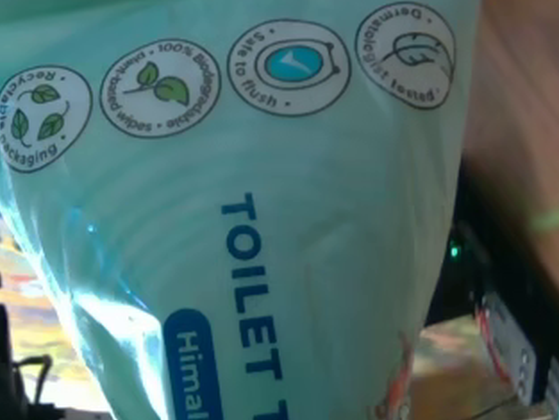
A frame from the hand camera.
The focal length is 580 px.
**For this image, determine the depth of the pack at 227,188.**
7.6 centimetres.

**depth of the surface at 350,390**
6.8 centimetres.

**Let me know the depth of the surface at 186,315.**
6.9 centimetres.

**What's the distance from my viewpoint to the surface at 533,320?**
37.3 centimetres.

